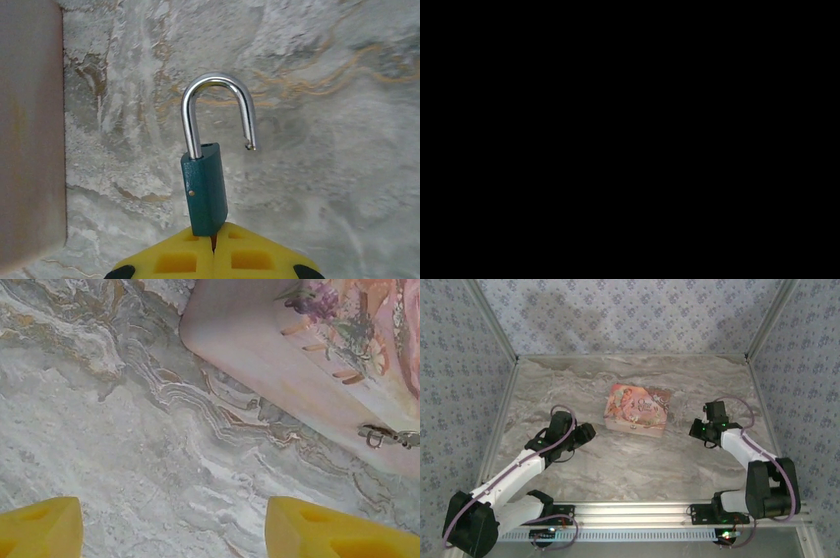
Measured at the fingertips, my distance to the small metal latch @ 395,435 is 0.169 metres.
